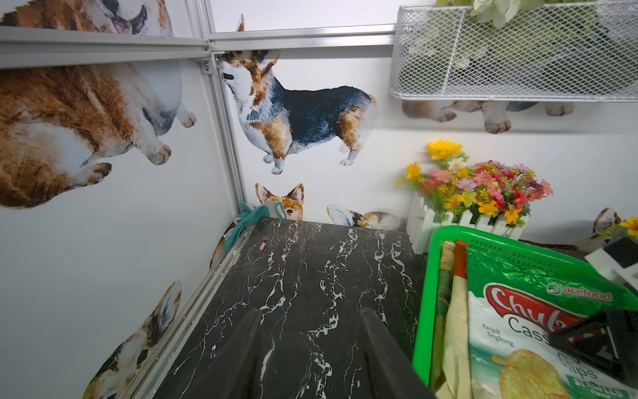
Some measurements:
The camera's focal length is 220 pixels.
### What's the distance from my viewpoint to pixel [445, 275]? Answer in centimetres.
38.9 centimetres

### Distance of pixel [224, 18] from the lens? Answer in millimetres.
463 millimetres

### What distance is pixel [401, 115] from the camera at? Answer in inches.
19.5 inches

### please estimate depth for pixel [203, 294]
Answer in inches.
18.7 inches

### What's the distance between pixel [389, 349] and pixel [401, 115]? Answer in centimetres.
50.4 centimetres

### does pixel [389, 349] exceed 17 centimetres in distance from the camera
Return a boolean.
false

